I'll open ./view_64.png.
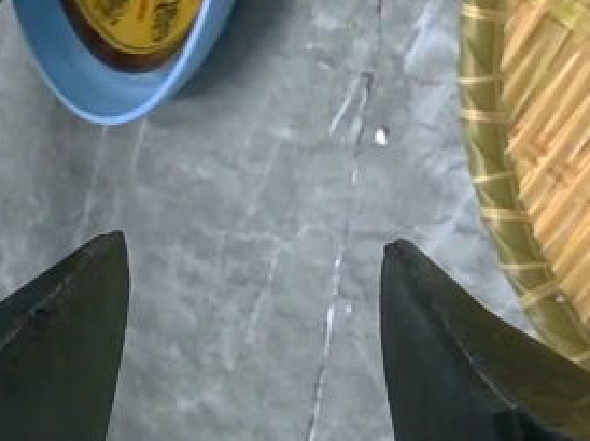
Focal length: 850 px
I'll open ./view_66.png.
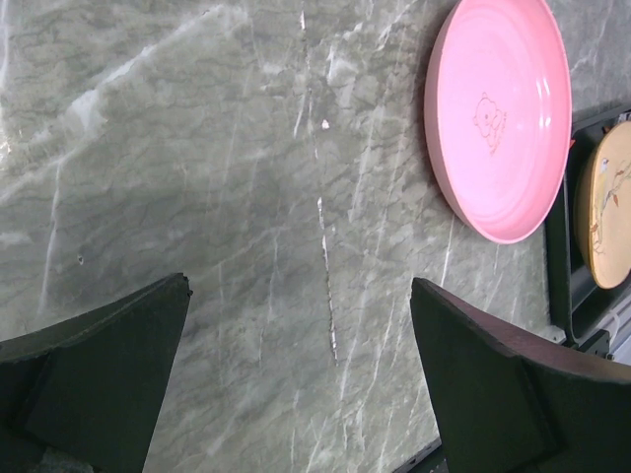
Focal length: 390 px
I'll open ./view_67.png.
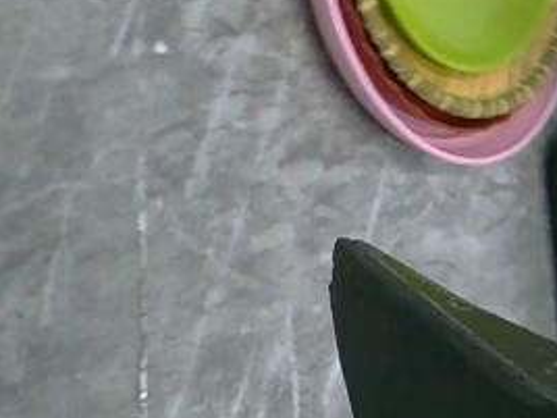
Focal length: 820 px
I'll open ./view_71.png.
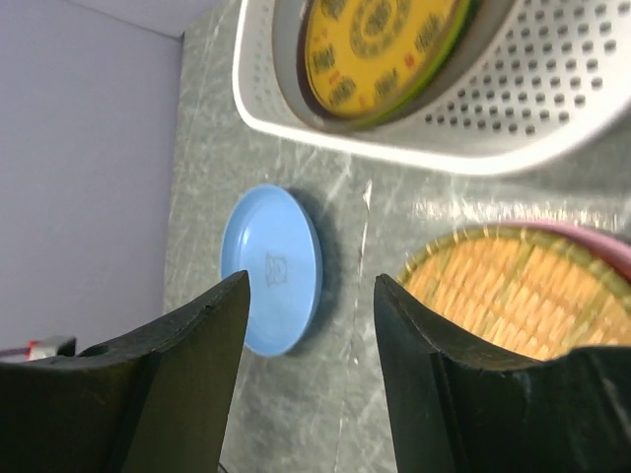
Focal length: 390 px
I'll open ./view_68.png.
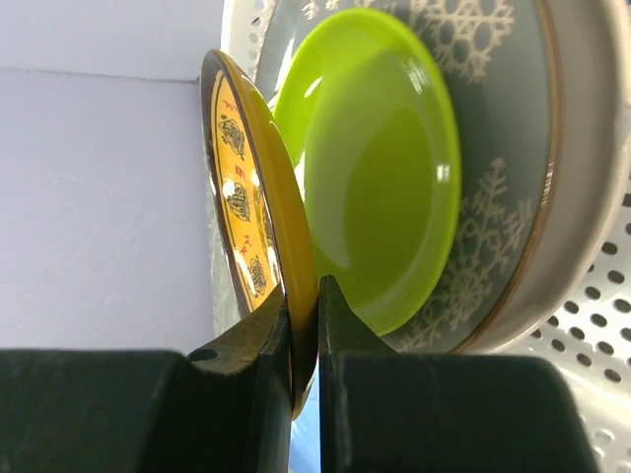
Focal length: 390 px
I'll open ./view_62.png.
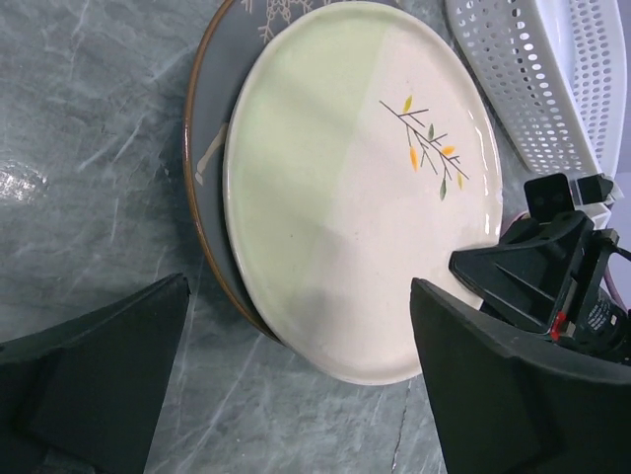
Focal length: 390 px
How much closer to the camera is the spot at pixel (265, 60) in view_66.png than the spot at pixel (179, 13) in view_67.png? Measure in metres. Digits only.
0.125
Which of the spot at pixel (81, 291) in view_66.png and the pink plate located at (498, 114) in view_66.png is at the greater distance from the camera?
pink plate located at (498, 114) in view_66.png
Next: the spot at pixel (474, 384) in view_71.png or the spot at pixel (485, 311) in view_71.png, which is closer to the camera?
spot at pixel (474, 384) in view_71.png
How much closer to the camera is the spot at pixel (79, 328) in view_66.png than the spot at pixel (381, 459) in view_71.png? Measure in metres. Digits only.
0.262
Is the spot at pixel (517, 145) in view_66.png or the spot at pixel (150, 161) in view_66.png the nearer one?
spot at pixel (150, 161) in view_66.png
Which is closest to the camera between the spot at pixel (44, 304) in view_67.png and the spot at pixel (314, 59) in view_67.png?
spot at pixel (44, 304) in view_67.png
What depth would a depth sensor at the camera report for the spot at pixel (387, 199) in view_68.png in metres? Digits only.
0.175
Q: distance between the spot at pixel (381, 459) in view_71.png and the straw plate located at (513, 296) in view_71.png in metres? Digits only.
0.206
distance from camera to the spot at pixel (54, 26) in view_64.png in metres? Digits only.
0.381
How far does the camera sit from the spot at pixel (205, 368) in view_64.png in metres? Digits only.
0.368
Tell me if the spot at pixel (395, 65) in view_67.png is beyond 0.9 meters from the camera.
no
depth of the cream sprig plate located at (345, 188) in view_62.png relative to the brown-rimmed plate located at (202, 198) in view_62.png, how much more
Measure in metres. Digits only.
0.063
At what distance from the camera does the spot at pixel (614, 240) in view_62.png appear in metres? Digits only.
0.276
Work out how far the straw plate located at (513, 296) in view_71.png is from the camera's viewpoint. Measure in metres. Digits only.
0.251
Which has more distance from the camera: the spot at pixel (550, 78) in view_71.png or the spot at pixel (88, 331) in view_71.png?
spot at pixel (88, 331) in view_71.png
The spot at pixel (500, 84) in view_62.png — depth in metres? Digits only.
0.390
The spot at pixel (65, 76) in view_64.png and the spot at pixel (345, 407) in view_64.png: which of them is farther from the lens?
spot at pixel (65, 76) in view_64.png
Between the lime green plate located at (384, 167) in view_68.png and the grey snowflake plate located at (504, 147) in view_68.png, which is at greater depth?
lime green plate
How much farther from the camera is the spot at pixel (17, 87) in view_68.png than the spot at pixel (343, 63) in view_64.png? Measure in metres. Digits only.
0.303
